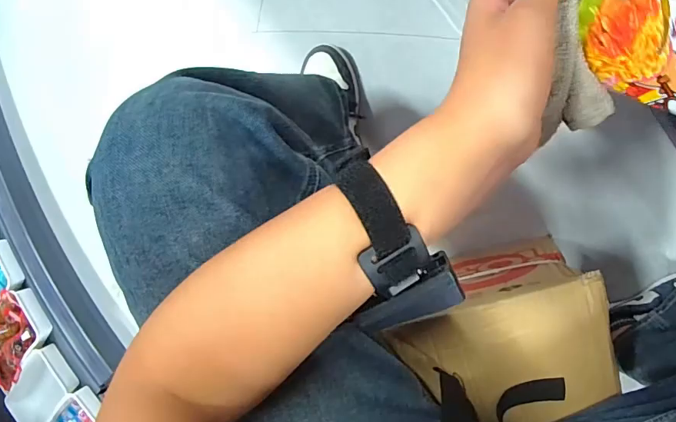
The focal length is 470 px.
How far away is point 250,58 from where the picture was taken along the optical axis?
0.815 metres

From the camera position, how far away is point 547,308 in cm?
45.7

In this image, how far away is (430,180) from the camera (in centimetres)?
23.4

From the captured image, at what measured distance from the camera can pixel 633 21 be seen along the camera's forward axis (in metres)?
0.212

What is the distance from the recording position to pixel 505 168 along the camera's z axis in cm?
24.4

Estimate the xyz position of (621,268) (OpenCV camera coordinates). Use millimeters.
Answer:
(483, 100, 702)

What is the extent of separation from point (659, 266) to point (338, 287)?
0.729 meters

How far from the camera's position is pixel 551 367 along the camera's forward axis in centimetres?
46.3

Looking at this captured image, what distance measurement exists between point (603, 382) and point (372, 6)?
2.173 ft

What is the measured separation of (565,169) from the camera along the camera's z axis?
0.709m

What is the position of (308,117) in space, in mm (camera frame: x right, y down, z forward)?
(-35, -99, 506)

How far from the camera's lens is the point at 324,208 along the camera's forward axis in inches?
9.54

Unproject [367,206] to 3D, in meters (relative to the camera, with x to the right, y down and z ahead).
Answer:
(0.015, -0.002, 0.240)

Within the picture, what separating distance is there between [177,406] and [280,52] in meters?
0.665

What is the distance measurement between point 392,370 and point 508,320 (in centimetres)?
16.4

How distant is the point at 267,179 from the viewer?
1.027 ft

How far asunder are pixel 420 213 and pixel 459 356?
12.22 inches
